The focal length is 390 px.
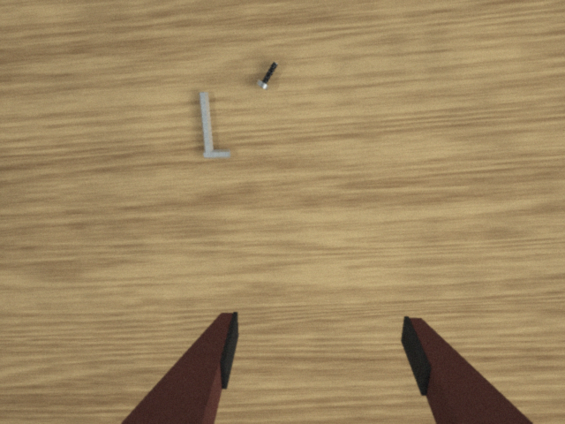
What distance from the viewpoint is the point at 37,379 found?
0.430 meters

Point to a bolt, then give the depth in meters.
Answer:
[267,77], 0.320 meters

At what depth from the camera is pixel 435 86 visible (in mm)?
322

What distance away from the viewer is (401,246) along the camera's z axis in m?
0.362

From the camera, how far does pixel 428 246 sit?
36.1 centimetres

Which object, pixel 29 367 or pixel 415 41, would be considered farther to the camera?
pixel 29 367

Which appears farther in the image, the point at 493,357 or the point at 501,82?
the point at 493,357

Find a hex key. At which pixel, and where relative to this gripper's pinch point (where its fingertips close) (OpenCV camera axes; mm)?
(207, 131), offset (-79, -114, 184)

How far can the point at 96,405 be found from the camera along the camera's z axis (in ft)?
1.428

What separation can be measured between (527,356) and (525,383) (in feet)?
0.107

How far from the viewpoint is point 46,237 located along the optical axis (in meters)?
0.381

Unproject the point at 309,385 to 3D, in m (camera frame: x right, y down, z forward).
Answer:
(0.029, 0.184, 0.412)

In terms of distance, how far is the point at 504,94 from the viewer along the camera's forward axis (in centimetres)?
32.1

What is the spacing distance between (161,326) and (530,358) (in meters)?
0.373

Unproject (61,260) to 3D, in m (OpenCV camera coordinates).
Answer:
(-0.220, 0.048, 0.387)

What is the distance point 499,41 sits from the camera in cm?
31.0

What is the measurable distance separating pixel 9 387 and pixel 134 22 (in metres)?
0.413

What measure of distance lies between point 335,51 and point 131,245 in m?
0.257

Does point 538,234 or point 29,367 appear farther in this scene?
point 29,367
